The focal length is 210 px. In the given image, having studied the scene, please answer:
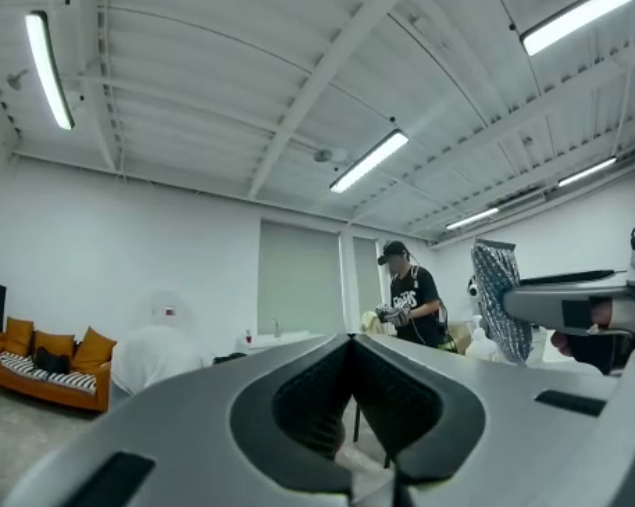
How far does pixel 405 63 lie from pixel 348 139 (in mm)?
966

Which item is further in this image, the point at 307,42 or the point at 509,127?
the point at 509,127

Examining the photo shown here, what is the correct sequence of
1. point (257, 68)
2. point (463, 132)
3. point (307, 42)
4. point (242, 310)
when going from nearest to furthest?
point (307, 42) → point (257, 68) → point (463, 132) → point (242, 310)

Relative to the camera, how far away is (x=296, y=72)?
1284 mm

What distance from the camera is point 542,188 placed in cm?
244.4

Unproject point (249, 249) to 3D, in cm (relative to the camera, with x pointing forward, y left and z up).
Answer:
(283.3, 91.7, 4.8)

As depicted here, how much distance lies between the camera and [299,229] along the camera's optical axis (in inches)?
134.41

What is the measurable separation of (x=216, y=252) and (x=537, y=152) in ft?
15.088

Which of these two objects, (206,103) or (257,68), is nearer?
(257,68)

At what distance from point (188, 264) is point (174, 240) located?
0.333m

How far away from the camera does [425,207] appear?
358.1 centimetres

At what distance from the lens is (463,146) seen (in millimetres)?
1868

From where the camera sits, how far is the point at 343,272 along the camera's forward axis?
3.624m

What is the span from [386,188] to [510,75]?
2.158m

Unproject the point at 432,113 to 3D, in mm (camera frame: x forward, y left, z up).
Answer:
(1544, -1067, 1346)

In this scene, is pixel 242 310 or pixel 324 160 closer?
pixel 324 160

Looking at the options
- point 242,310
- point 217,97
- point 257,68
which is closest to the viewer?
point 257,68

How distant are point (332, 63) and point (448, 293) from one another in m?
5.180

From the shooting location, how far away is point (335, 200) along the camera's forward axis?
3350 mm

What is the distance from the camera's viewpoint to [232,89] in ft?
4.623

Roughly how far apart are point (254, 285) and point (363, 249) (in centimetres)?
217.6

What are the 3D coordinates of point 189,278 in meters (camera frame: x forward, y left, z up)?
(2.375, 1.510, -0.312)

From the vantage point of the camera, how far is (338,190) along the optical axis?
2.421 metres
